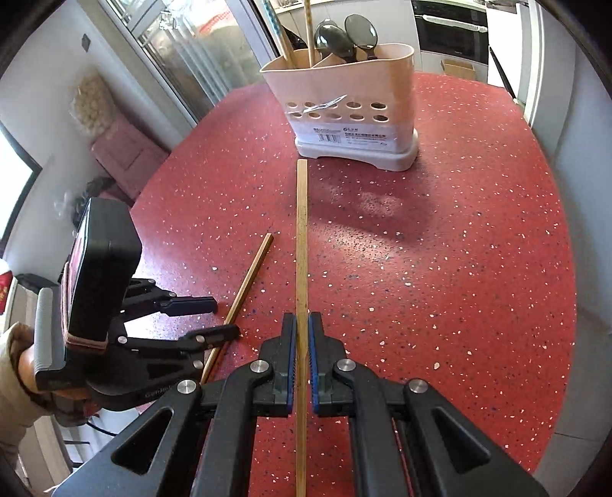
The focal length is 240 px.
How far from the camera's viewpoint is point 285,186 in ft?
0.902

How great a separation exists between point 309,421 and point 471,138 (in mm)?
372

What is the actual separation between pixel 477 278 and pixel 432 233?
0.059m

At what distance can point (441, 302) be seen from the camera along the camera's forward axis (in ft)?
0.533

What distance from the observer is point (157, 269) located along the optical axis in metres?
0.292

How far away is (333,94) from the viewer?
7.00 inches

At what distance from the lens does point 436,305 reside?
163mm

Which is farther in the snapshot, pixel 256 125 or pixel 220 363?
pixel 256 125

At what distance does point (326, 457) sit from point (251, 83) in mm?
1015

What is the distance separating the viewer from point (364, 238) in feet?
0.691

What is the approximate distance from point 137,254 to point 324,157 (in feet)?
0.834

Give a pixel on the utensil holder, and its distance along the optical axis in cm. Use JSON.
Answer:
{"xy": [355, 114], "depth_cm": 19.1}

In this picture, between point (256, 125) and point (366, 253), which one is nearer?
point (366, 253)

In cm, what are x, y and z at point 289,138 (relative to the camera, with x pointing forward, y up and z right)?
(32.5, 18.8, -1.6)

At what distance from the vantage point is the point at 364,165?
0.825 feet

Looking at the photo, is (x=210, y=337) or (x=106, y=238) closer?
(x=106, y=238)

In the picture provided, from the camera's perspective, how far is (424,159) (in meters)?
0.229

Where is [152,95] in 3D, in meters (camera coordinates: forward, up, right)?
(0.754, 0.801, -0.716)
